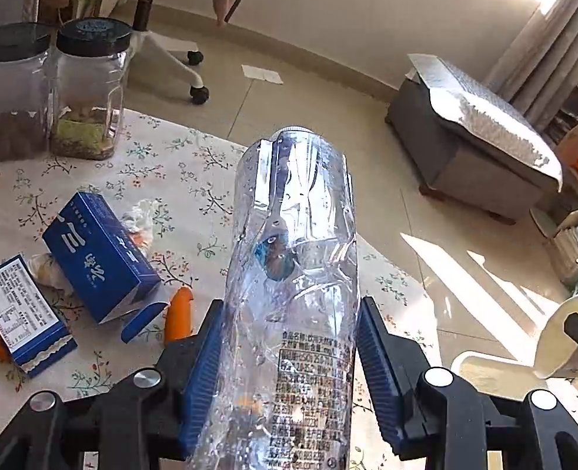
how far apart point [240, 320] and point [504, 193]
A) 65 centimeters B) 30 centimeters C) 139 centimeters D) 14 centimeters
C
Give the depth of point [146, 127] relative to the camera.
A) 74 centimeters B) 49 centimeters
B
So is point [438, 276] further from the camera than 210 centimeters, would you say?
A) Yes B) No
B
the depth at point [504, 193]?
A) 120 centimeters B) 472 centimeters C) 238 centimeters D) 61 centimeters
A
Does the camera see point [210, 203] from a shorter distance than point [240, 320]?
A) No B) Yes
A
